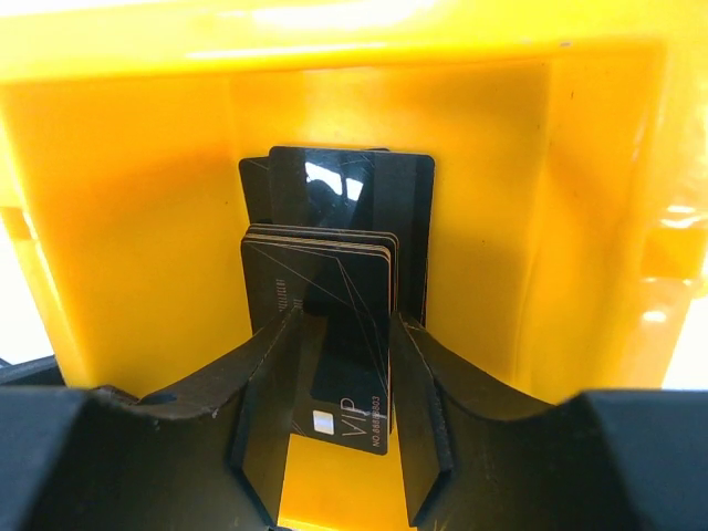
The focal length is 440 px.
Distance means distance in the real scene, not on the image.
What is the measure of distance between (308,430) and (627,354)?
113mm

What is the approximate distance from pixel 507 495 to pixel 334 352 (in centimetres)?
9.9

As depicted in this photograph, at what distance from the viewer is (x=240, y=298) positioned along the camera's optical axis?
5.80 inches

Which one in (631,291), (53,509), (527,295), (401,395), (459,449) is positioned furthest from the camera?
(527,295)

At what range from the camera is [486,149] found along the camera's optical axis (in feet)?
0.41

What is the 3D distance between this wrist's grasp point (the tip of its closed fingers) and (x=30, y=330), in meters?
0.19

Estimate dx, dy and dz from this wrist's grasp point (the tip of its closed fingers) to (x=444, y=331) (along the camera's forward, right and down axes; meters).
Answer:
(0.001, 0.035, 0.005)

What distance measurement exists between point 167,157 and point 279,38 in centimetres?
5.5

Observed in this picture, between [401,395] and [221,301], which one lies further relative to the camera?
[221,301]

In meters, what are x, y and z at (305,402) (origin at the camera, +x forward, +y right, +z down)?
(0.157, -0.016, 0.050)

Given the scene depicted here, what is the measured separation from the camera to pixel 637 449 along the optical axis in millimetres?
31

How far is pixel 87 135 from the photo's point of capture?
3.67 inches

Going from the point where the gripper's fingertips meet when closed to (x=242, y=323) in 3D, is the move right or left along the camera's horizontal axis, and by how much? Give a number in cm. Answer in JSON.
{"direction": "left", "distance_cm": 3.4}

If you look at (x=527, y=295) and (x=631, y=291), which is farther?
(x=527, y=295)

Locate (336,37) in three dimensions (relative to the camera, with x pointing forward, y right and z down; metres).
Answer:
(0.072, -0.002, -0.038)

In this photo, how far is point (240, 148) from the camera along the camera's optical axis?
139mm

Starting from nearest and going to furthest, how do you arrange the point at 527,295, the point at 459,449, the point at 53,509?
the point at 53,509 → the point at 459,449 → the point at 527,295

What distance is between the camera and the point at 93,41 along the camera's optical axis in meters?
0.08

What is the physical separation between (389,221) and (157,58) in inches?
3.02

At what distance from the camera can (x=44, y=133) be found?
8.7 centimetres

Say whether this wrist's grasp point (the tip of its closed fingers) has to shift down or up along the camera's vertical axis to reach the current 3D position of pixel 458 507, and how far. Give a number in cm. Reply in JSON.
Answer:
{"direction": "down", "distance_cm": 1.9}

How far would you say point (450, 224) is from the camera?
13.5 centimetres

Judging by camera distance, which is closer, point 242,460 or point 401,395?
point 242,460

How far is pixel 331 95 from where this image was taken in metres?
0.13

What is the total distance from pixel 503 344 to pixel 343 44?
0.11m

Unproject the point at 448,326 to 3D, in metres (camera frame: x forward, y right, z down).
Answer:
(0.149, 0.033, 0.021)
